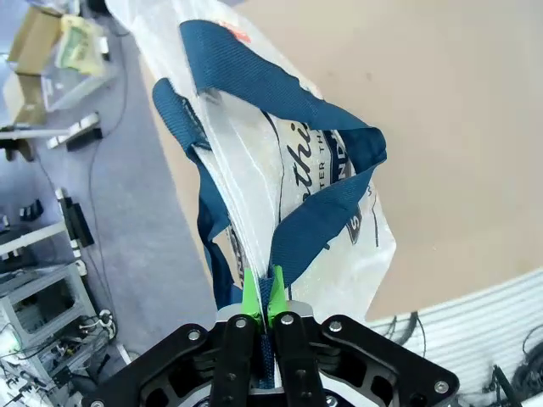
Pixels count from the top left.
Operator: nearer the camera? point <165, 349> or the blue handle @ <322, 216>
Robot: Point <165, 349>
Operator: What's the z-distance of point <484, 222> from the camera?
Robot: Approximately 0.436 meters
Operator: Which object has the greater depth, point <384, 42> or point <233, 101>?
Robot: Point <384, 42>
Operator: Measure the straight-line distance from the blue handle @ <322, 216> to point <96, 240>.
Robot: Approximately 2.012 meters
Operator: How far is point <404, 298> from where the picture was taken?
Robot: Approximately 0.497 meters
